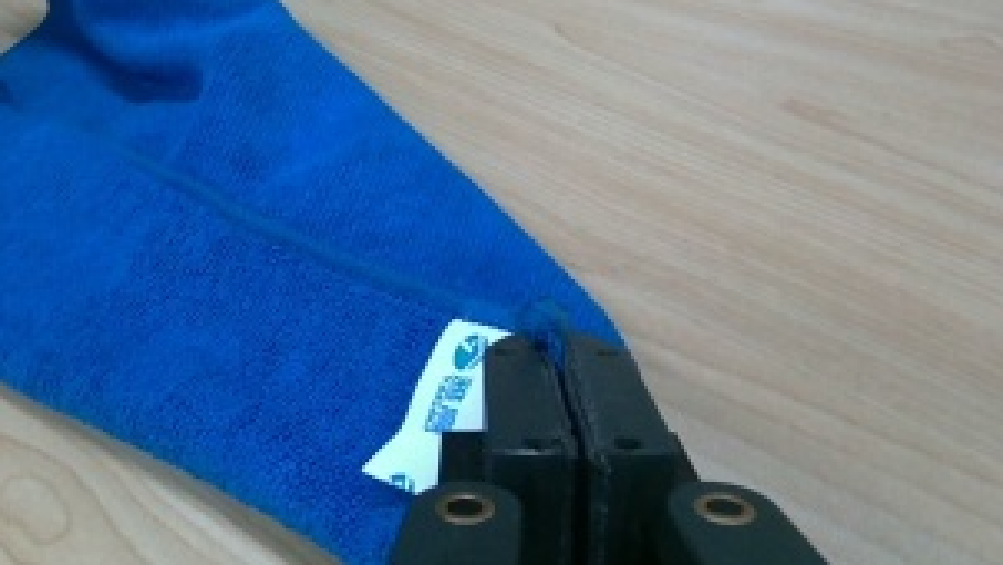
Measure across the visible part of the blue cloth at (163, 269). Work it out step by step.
Real size: about 14.2 cm
Endpoints: (44, 400), (348, 70)
Size in the image = sqrt((348 - 44)^2 + (400 - 70)^2) = 449 px
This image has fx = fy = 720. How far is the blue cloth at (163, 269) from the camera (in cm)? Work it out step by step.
Depth = focal length * real size / size in the image = 720 * 14.2 / 449 = 22.8 cm
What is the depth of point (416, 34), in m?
0.276
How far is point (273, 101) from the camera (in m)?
0.244
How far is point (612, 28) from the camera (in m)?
0.264
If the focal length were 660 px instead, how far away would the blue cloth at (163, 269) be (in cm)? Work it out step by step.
Depth = focal length * real size / size in the image = 660 * 14.2 / 449 = 20.9 cm
